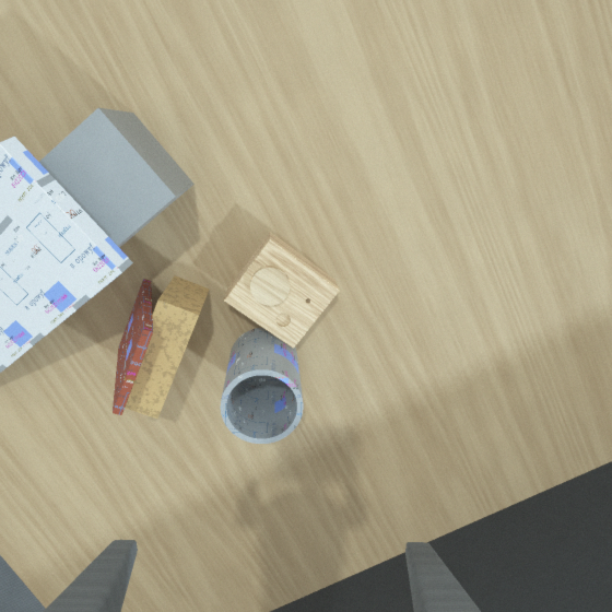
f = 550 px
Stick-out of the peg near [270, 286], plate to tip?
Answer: About 8 mm.
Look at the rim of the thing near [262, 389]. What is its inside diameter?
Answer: About 56 mm.
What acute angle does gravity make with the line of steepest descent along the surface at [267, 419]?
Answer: About 0°.
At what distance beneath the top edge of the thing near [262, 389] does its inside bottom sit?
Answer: About 95 mm.
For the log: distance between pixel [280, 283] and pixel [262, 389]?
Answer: About 122 mm.
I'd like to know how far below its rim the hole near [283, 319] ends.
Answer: About 4 mm.
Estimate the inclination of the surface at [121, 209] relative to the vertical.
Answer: About 90°.
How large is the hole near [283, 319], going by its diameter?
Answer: About 13 mm.
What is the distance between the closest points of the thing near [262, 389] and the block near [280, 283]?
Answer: About 4 mm.
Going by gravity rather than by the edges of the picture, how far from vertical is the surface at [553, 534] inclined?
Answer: About 0°.
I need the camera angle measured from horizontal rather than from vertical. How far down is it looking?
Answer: About 72°.
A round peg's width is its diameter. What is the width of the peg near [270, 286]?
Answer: About 33 mm.
